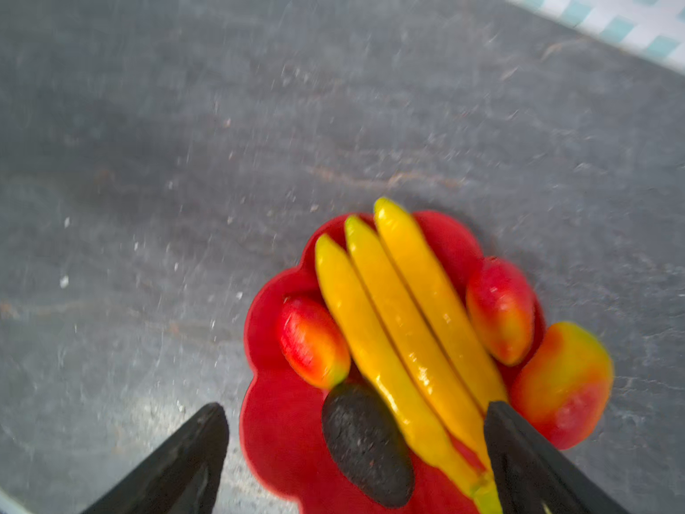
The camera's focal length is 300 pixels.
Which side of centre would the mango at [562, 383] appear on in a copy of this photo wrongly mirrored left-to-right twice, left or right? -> right
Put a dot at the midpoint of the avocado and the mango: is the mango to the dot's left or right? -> right
